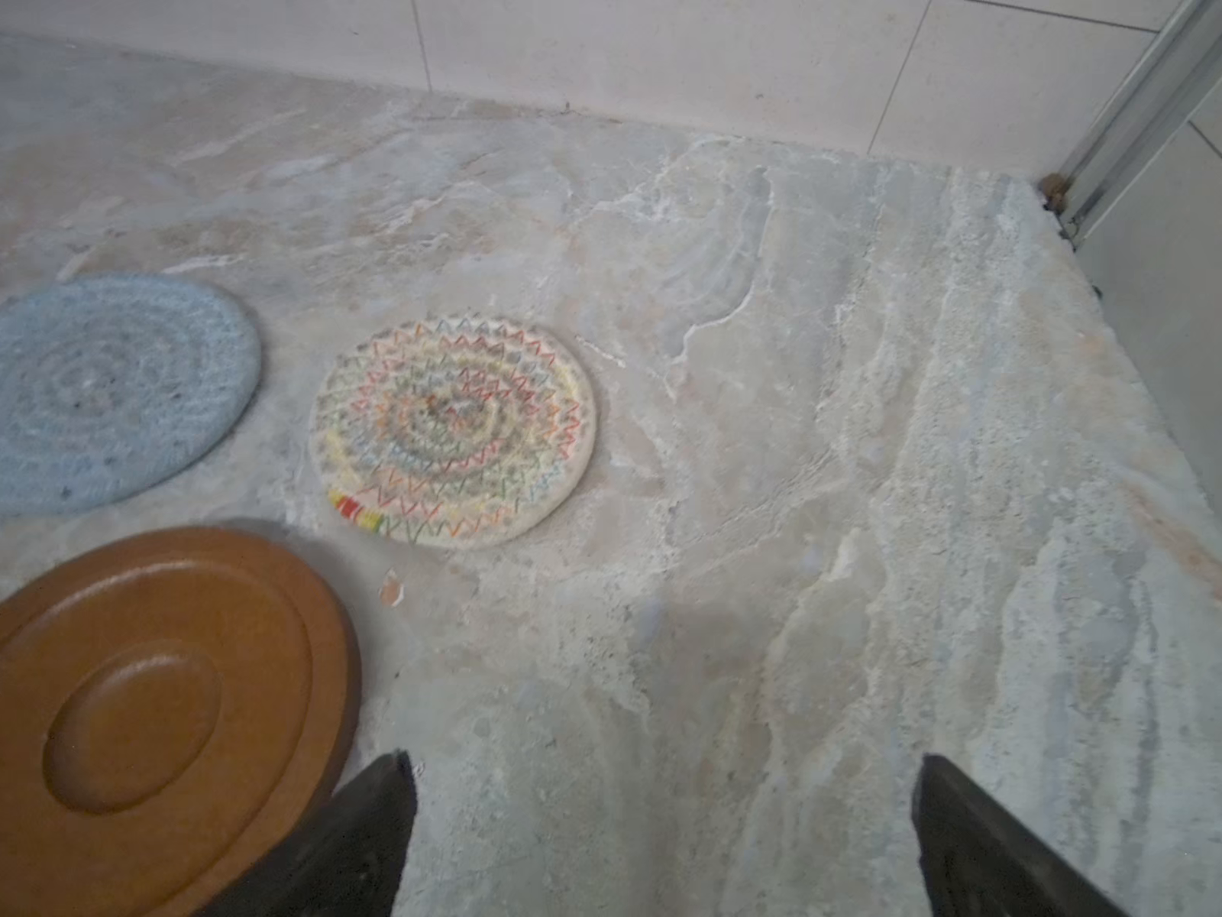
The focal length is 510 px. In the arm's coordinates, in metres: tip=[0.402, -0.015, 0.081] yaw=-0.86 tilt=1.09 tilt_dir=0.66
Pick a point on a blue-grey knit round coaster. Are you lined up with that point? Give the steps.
Blue-grey knit round coaster: pixel (98, 383)
Spot straight below the gripper: (634, 814)
Gap right in the picture ~ -0.210 m
Gap up in the picture ~ 0.127 m
Picture right, in the arm's axes = (cos(yaw), sin(yaw)) = (cos(-0.86), sin(-0.86)) = (0.652, -0.758)
Picture up, in the arm's axes = (-sin(yaw), cos(yaw)) = (0.758, 0.652)
Move = gap right * picture right + gap up * picture up = -0.210 * (0.652, -0.758) + 0.127 * (0.758, 0.652) = (-0.041, 0.242) m
New position = tip + move = (0.402, -0.015) + (-0.041, 0.242) = (0.361, 0.227) m
Distance to move = sqrt((-0.041)**2 + 0.242**2) = 0.245 m
Lined up (within 0.02 m)? 0.245 >= 0.02, so no
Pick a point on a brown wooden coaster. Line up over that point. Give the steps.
Brown wooden coaster: pixel (154, 685)
Spot straight below the gripper: (634, 814)
Gap right in the picture ~ -0.137 m
Gap up in the picture ~ 0.026 m
Picture right, in the arm's axes = (cos(yaw), sin(yaw)) = (cos(-0.86), sin(-0.86)) = (0.652, -0.758)
Picture up, in the arm's axes = (-sin(yaw), cos(yaw)) = (0.758, 0.652)
Move = gap right * picture right + gap up * picture up = -0.137 * (0.652, -0.758) + 0.026 * (0.758, 0.652) = (-0.070, 0.121) m
New position = tip + move = (0.402, -0.015) + (-0.070, 0.121) = (0.332, 0.106) m
Distance to move = sqrt((-0.070)**2 + 0.121**2) = 0.140 m
Lined up before the move (within 0.02 m)? 0.140 >= 0.02, so no
